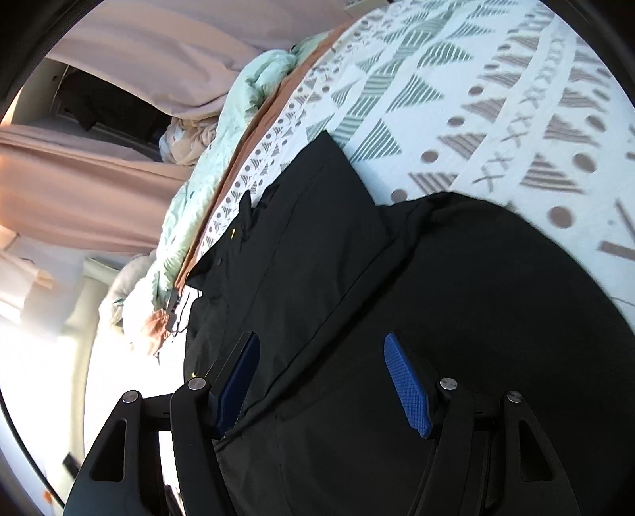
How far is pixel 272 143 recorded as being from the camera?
467mm

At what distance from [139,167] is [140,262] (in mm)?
589

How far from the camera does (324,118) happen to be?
1.103 feet

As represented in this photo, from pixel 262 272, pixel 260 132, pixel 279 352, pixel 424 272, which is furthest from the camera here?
pixel 260 132

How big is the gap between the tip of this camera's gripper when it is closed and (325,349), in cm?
6.0

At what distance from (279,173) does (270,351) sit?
0.299m

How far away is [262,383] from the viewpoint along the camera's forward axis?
23.1 centimetres

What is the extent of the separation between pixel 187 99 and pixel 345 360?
1389mm

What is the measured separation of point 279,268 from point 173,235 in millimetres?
1021

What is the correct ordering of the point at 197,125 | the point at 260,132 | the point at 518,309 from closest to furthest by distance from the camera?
1. the point at 518,309
2. the point at 260,132
3. the point at 197,125

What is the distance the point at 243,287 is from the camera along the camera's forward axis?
12.96 inches

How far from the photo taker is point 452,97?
0.161 meters

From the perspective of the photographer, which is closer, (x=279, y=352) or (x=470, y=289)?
(x=470, y=289)

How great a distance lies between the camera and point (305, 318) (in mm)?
213

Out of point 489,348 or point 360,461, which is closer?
point 489,348

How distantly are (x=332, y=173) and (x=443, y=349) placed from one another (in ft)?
0.692

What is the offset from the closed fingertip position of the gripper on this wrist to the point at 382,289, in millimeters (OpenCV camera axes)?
(41, -25, 33)

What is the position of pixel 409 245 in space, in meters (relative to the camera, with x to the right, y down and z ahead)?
(0.058, -0.018, 0.152)

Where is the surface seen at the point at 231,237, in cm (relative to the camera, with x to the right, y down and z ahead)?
(-17.5, -6.8, 45.4)

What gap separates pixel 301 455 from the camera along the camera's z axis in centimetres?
16.2

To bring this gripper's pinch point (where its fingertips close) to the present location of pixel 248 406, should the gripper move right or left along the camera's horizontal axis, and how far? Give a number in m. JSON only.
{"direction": "left", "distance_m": 0.083}

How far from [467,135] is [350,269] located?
14.8 cm

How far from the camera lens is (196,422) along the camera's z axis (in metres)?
0.055

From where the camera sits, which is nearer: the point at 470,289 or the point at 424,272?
the point at 470,289

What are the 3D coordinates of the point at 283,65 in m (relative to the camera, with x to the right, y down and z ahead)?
(-0.138, -0.769, 0.657)

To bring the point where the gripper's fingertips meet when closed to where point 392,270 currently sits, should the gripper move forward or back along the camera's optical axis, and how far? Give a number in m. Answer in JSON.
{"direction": "forward", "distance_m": 0.029}

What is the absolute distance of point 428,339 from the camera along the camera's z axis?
12.5cm
